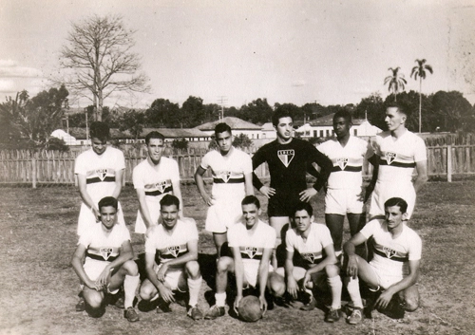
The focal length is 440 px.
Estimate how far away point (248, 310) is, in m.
4.355
